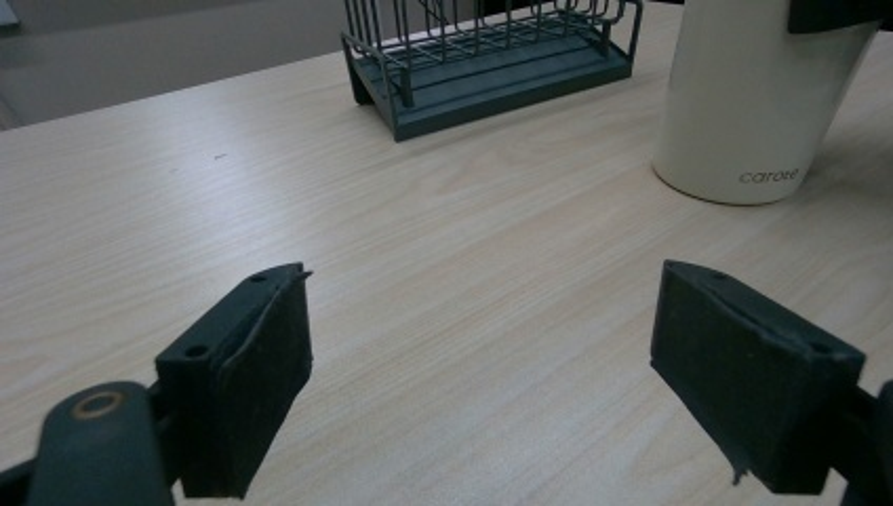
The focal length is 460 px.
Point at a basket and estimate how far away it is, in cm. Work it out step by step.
Position in the image: (489, 57)
Edge pixels: (350, 70), (630, 70)
Size in the image = 630 - 350 = 280 px
Actual size: about 25.5 cm
Depth = focal length * actual size / size in the image = 460 * 25.5 / 280 = 41.9 cm
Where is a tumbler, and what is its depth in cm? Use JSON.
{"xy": [755, 104], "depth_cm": 23.0}
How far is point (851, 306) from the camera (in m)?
0.20
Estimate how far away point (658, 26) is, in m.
0.58
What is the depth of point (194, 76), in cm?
145.8
